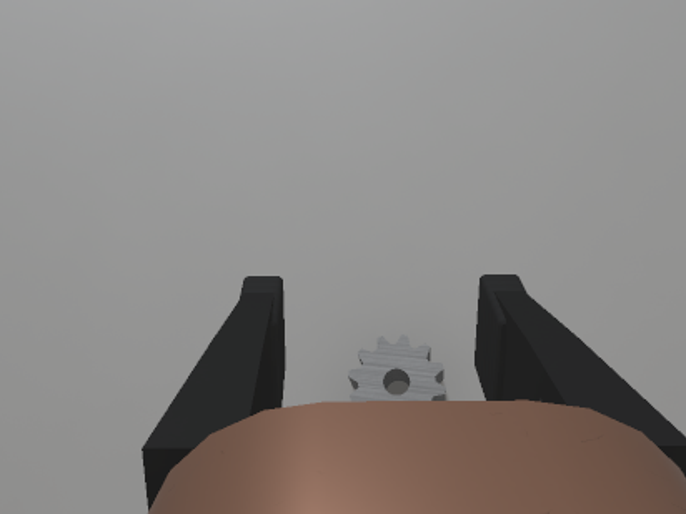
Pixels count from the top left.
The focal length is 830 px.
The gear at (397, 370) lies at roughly 25.4 centimetres from the camera.
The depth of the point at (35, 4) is 33.6 centimetres.
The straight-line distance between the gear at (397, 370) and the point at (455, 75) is 11.7 centimetres.
